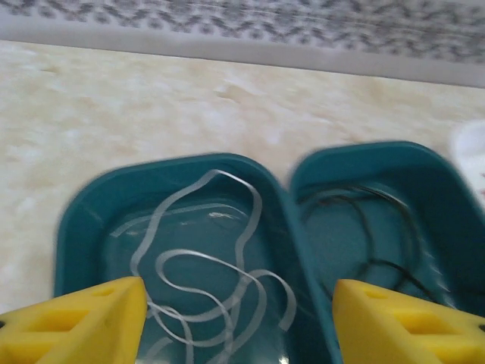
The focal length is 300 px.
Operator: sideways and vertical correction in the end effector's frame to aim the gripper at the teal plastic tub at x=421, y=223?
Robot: 181mm to the right, 91mm down
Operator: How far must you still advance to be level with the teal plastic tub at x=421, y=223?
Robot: about 179mm
